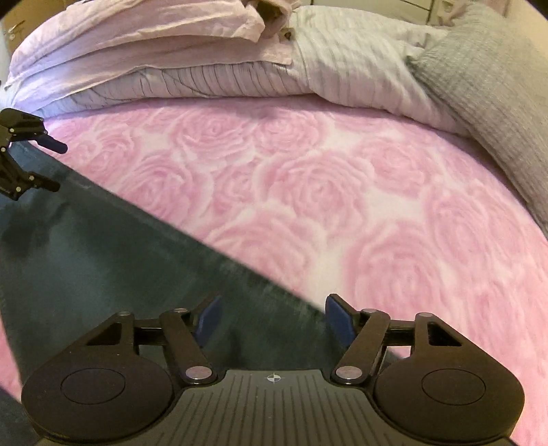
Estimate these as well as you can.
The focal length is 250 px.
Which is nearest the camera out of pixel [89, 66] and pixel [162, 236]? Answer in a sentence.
That would be pixel [162, 236].
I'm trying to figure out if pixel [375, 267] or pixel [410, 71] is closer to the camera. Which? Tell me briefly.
Looks like pixel [375, 267].
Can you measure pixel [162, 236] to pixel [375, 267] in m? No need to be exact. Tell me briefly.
Somewhere around 0.20 m.
